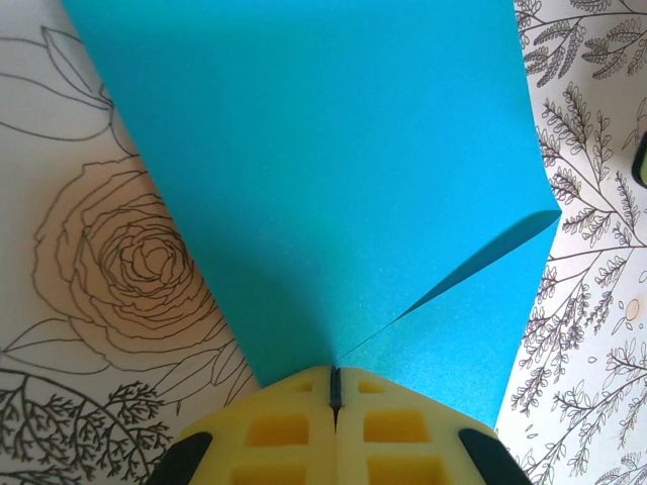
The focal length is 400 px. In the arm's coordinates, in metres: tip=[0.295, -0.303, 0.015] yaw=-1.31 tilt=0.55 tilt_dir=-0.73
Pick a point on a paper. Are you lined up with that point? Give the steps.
Paper: pixel (324, 172)
Where the gripper would land: (331, 384)
Gap right in the image ≈ -0.002 m
Gap up in the image ≈ 0.050 m
Image right, in the arm's axes = (cos(yaw), sin(yaw)) = (cos(-1.31), sin(-1.31)) = (0.258, -0.966)
Image up, in the arm's axes = (-sin(yaw), cos(yaw)) = (0.966, 0.258)
Move = gap right * image right + gap up * image up = -0.002 * (0.258, -0.966) + 0.050 * (0.966, 0.258) = (0.048, 0.015) m
Target = tip + move = (0.295, -0.303) + (0.048, 0.015) = (0.343, -0.288) m
Length of the move = sqrt(0.048^2 + 0.015^2) = 0.050 m
Lined up (within 0.02 m)? 0.050 >= 0.02, so no
